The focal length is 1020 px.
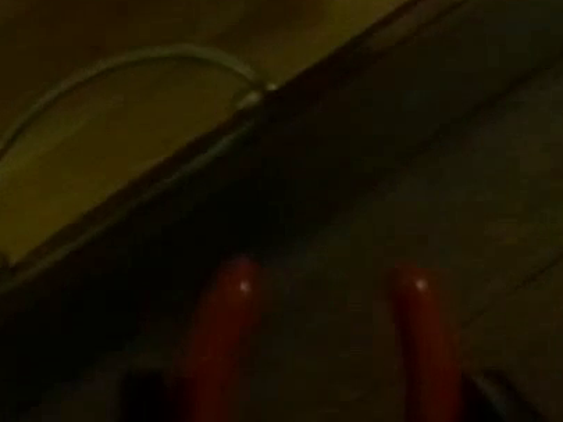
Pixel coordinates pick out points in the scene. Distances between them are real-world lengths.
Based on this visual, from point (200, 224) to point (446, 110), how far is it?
62 millimetres

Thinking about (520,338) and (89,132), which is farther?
(520,338)

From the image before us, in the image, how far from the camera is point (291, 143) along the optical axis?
0.773 ft

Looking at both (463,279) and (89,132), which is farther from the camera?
(463,279)

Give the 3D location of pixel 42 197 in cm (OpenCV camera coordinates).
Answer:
(-7.1, -0.4, 29.8)

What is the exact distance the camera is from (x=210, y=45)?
0.30m

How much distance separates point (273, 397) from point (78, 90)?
114 mm

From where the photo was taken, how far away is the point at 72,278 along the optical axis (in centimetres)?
22.6

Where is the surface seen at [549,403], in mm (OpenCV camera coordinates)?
(87, 64, 347)

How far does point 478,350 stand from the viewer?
0.34 m

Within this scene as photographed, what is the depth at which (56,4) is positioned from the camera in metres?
0.29

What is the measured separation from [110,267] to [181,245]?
17 millimetres

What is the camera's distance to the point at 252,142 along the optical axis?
0.781ft

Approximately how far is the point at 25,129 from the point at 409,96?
0.382 ft

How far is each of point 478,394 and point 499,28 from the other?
0.360ft

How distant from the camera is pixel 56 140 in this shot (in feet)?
0.98

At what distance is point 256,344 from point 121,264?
4.05 inches

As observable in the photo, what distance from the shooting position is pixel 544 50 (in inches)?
9.77

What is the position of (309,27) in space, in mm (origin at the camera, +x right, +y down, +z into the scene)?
(7, -53, 309)

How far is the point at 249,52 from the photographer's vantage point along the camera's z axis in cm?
30.6
